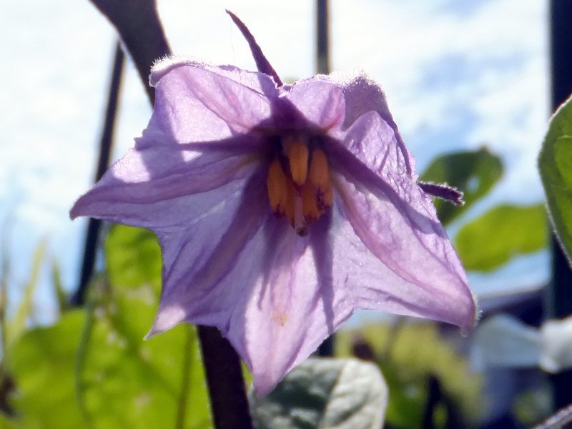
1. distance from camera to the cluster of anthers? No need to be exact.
120 mm
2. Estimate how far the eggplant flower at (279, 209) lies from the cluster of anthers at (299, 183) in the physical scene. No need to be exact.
4 mm
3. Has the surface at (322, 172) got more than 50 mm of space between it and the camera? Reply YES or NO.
YES
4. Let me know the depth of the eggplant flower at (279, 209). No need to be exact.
121 mm
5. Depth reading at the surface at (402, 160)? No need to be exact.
109 mm
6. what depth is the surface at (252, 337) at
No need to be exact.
112 mm
